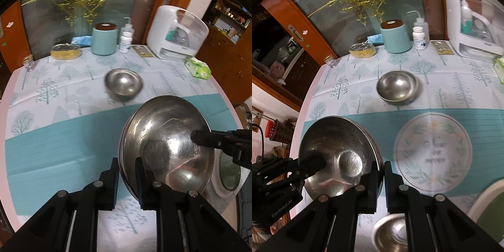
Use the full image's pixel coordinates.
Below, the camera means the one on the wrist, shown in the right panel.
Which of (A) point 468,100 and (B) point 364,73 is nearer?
(A) point 468,100

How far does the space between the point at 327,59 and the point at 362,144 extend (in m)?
0.549

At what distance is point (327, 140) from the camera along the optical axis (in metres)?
0.154

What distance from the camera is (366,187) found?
0.076 meters

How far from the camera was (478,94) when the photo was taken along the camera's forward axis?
259 millimetres

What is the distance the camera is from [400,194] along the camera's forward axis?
7.0 cm

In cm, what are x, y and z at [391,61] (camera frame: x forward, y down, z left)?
(41.5, -25.3, -5.2)

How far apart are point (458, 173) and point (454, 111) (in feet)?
0.534

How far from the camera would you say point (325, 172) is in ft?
0.500

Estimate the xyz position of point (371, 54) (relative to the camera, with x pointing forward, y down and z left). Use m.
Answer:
(0.452, -0.317, 0.031)

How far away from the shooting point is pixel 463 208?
17.5cm

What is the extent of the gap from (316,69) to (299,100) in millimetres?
600

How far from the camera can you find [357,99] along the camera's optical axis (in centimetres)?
39.0

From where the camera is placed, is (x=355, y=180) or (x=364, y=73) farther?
(x=364, y=73)

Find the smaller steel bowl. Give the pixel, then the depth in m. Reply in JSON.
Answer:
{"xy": [397, 87], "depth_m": 0.317}

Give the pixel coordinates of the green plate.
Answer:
(496, 205)

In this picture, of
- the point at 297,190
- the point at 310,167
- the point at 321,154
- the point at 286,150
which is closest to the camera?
the point at 297,190

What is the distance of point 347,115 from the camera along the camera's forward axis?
380mm

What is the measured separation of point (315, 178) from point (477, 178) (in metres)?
0.342
